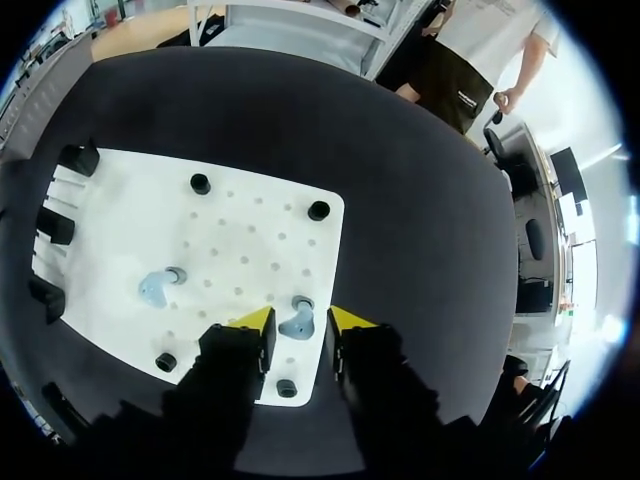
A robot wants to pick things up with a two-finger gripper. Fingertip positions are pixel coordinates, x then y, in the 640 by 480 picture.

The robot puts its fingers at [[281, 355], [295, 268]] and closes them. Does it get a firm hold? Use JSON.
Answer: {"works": true}

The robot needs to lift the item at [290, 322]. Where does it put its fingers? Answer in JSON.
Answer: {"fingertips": [[263, 337], [315, 289]]}

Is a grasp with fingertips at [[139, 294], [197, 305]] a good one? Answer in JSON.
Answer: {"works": true}

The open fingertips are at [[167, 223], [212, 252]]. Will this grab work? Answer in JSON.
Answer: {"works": false, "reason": "misses"}

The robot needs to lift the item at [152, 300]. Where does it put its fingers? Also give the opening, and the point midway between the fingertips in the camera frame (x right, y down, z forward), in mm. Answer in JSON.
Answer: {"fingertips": [[146, 271], [193, 299]], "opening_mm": 37, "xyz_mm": [-84, 31, 104]}

